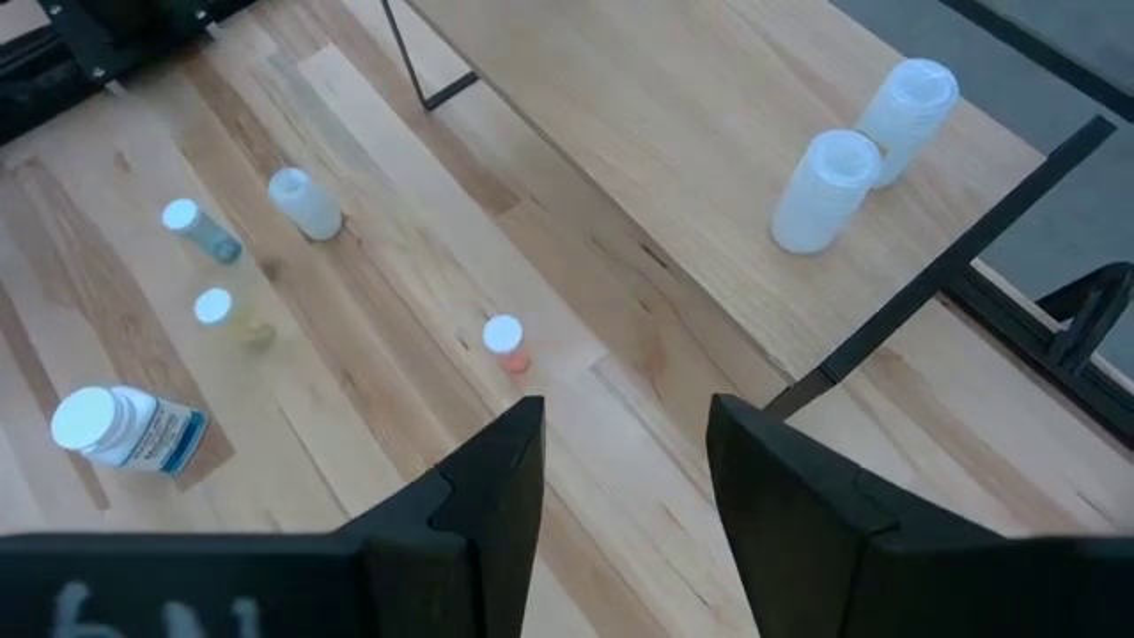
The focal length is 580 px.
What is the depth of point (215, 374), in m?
0.45
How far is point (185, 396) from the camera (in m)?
0.44
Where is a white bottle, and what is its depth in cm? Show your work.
Location: (132, 431)
Edge pixels: (113, 465), (140, 390)
Size in the image = √((140 − 113)² + (465 − 390)²) = 80 px
Physical size ≈ 4.9 cm
Distance from the camera = focal length × physical size ÷ size in the image = 580 × 4.9 ÷ 80 = 35.5 cm
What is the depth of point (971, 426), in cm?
40.7
